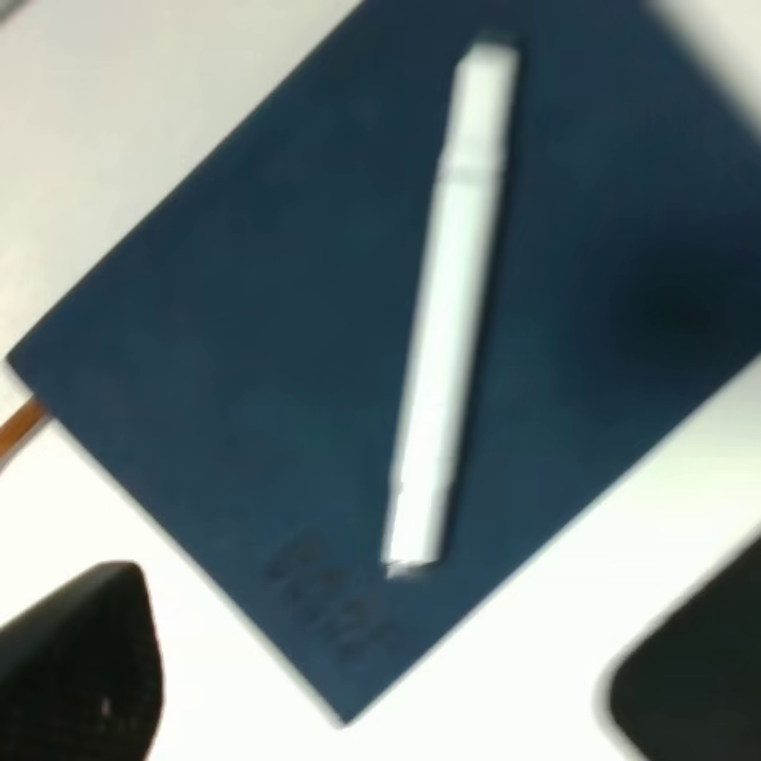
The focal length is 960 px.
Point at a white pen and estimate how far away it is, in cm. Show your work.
Location: (452, 317)
Edge pixels: (408, 574), (491, 40)
Size in pixels = √((491 − 408)² + (574 − 40)²) = 540 px
True size ≈ 17.2 cm
Depth = focal length × true size / size in pixels = 960 × 17.2 / 540 = 30.6 cm
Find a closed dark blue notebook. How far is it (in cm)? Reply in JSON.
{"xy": [240, 365], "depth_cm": 30.8}
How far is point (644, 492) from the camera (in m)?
0.330
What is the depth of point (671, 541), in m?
0.332
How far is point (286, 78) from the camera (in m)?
0.300
